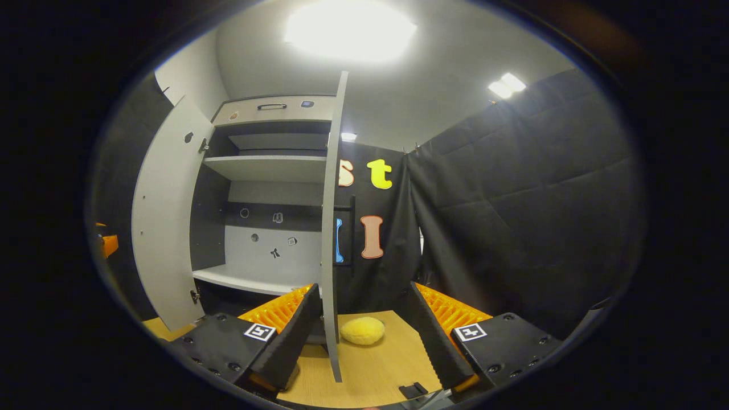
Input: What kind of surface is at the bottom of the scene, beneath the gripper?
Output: It is a light wood-coloured tabletop.
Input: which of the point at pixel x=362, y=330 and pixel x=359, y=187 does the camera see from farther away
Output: Pixel x=359, y=187.
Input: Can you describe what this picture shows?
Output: A wide-angle view past a gripper with black and orange fingers shows an open pale cabinet, a yellow object on a wooden table, and dark curtains with colourful letter shapes on them.
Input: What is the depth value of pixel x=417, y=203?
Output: 121.1 cm.
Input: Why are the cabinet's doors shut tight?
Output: They aren't shut; the cabinet is standing open, so its shelves can be seen.
